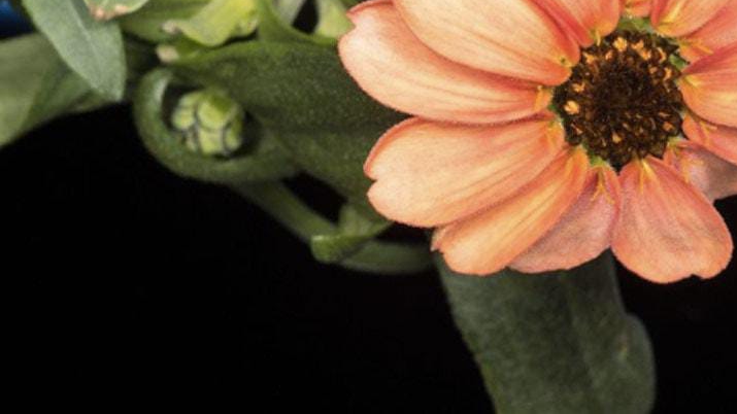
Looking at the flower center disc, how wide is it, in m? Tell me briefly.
Close to 0.015 meters.

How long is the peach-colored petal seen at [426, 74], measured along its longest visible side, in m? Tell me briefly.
0.022 meters.

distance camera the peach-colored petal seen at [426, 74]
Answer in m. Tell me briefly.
0.282 meters from the camera.

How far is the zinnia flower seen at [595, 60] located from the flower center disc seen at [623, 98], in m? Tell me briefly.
I get 0.006 meters.

